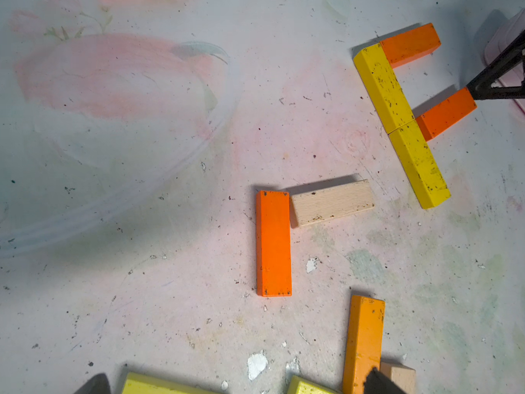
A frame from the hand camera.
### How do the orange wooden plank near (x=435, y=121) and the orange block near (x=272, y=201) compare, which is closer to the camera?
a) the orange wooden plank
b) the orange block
b)

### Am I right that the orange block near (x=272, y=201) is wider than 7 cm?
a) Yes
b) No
b)

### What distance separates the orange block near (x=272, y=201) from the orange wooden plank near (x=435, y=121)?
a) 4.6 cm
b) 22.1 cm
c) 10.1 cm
b)

